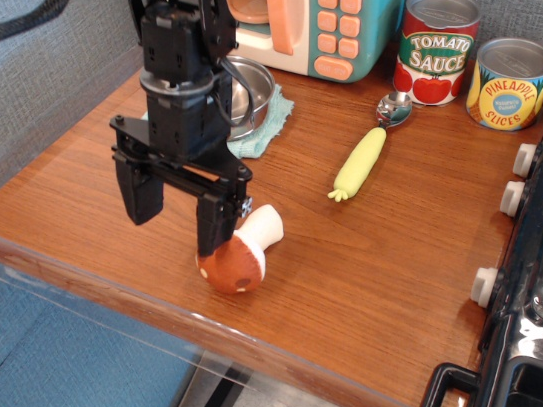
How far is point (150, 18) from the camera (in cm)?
31.1
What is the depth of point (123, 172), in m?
0.380
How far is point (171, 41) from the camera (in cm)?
31.5
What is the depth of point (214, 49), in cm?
32.5
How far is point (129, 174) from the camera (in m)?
0.377
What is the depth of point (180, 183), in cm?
37.2
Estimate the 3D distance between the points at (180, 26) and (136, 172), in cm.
10.8
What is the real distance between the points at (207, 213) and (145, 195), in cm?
6.5
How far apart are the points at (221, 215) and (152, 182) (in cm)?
7.0
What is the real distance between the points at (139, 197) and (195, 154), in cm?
6.2
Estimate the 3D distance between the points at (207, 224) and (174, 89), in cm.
8.3
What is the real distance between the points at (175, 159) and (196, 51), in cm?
6.5
